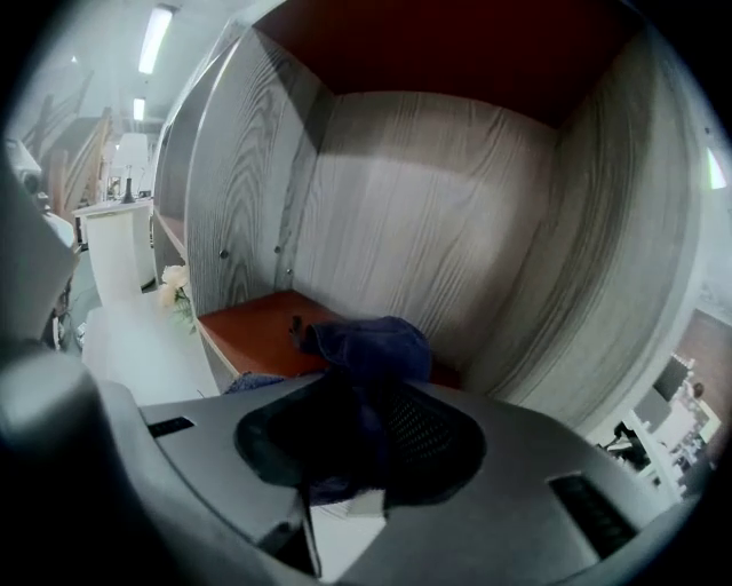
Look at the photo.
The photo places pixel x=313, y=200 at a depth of 7.6 in.
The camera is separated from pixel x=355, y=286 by 7.8 in.
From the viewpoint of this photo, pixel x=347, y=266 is 7.7 in away.
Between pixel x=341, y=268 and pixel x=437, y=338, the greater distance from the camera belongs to pixel x=341, y=268.
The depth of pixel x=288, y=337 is 6.1 in.
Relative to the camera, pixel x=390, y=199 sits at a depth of 6.2 in.
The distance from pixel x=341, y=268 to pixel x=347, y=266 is 0.3 in.
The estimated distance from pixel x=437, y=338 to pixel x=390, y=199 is 5.8 in.
